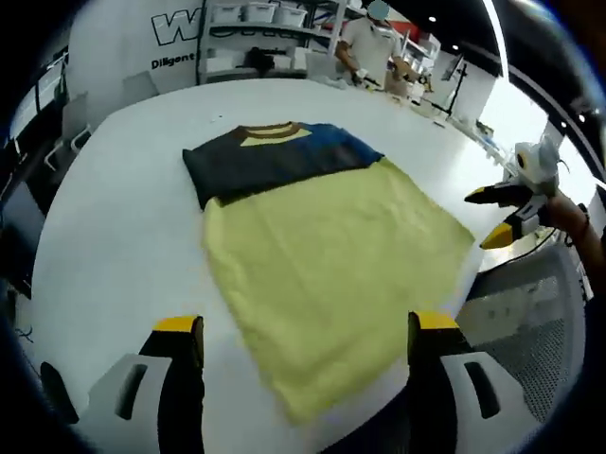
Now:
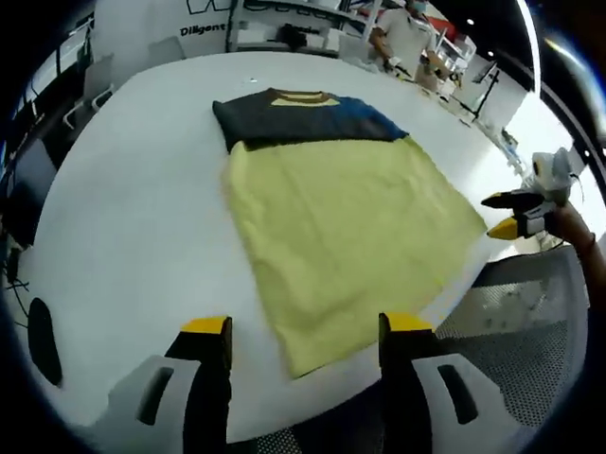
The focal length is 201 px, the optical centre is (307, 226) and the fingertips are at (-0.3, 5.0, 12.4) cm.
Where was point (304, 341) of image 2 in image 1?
[299, 395]
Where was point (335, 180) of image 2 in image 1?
[313, 225]
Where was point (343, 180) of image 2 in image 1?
[321, 223]
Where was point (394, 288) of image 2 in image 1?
[384, 326]
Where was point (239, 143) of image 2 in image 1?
[211, 199]
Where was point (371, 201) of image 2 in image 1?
[352, 242]
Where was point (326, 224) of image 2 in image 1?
[308, 276]
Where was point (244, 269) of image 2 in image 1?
[234, 334]
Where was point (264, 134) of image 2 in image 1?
[236, 186]
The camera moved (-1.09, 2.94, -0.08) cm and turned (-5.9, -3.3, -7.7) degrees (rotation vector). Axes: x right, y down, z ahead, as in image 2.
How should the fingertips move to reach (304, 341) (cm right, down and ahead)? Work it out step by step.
In image 1: (299, 395)
Lens distortion: too large to triangulate
Depth by eye ≈ 12.7 cm
Right of the camera ≈ -0.3 cm
Down from the camera ≈ 8.3 cm
From the fingertips = (right, down, depth) - fingertips = (-0.3, 8.3, 12.7) - (-0.3, 5.0, 12.4) = (0.0, 3.3, 0.3) cm
Would the fingertips close on that exact spot? no
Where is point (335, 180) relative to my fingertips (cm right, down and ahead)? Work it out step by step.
In image 1: (313, 225)
Lens distortion: small
Corrected for the turn = (313, 225) rotated by (5.9, 3.3, 7.7) degrees = (326, 206)
Shift in y = 206 - 180 = 26 px
Pixels from centre = 206 - 226 = -20 px
Depth = (focal length · move down - pixels from centre · move ahead) / shift = (201 · 2.94 - (-20) · (-0.08)) / 26 = (590.94 - 1.6) / 26 = 589.34 / 26 = 22.7 cm
Right of the camera ≈ 3.2 cm
Down from the camera ≈ -5.4 cm
From the fingertips = (right, down, depth) - fingertips = (3.2, -5.4, 22.7) - (-0.3, 5.0, 12.4) = (3.5, -10.4, 10.3) cm
Would the fingertips close on that exact spot? no
